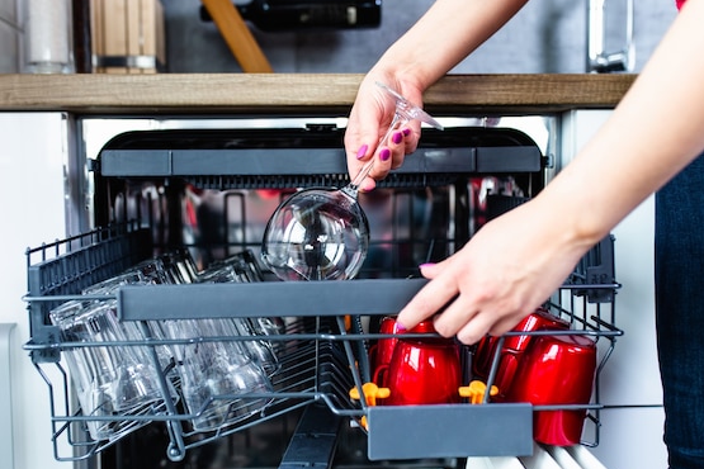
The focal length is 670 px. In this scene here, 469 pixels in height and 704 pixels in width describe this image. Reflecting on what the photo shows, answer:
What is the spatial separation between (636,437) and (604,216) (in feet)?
1.64

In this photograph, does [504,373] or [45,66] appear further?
[45,66]

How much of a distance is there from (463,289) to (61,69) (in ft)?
3.21

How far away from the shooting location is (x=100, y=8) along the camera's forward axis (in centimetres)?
131

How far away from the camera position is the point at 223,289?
550mm

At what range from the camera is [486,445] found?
58 centimetres

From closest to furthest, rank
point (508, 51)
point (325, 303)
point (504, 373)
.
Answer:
point (325, 303) → point (504, 373) → point (508, 51)

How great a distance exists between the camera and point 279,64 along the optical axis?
58.0 inches

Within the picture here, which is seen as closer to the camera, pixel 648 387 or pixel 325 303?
pixel 325 303

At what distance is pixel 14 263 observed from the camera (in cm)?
81

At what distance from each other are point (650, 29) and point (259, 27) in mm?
854

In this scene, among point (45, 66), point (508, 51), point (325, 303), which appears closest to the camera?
point (325, 303)

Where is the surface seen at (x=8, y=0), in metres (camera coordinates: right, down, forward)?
(-0.65, -0.44, 1.26)

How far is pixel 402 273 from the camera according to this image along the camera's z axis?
4.01ft

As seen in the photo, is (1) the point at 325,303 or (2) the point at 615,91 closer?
(1) the point at 325,303

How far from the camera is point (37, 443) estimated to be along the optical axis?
820 millimetres

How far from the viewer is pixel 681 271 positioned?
28.5 inches

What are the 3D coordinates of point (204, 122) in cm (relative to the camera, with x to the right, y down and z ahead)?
(-19, -15, 87)

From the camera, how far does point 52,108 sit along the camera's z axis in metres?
0.82

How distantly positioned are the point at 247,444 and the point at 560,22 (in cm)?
112

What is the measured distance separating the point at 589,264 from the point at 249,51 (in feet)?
2.84

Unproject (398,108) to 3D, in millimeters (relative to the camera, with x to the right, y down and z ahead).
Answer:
(52, -139, 740)

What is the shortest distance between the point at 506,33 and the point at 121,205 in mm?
911
